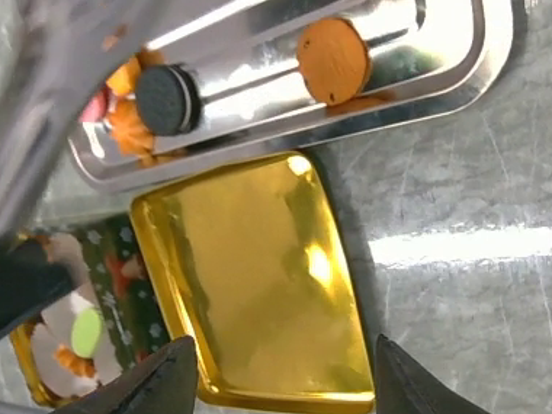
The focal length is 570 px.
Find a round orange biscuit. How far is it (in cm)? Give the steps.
Position in the image: (331, 53)
Endpoints: (317, 23), (350, 98)
Apparent span = sqrt((350 - 317)^2 + (98 - 23)^2) = 82 px
Real span ≈ 4.3 cm
Distance from the camera = focal length * real span / apparent span = 570 * 4.3 / 82 = 29.9 cm
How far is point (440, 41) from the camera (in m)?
0.273
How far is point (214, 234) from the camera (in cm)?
40.7
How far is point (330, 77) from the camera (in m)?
0.305
